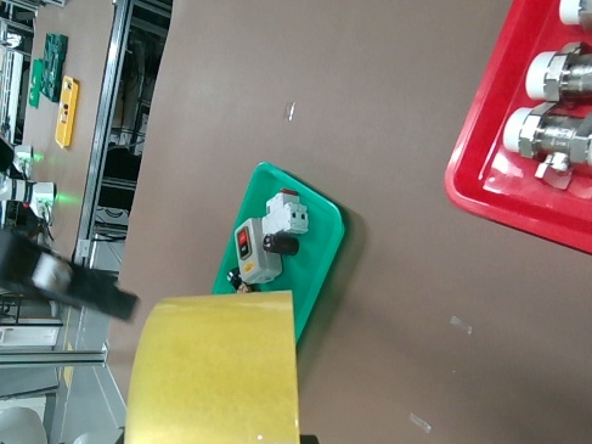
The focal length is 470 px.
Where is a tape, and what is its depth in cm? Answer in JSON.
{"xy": [212, 436], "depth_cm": 12.4}
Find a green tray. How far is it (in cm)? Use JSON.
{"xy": [306, 269], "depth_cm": 73.1}
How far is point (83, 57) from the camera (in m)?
2.182
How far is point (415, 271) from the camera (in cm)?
56.8
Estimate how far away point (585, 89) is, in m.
0.386
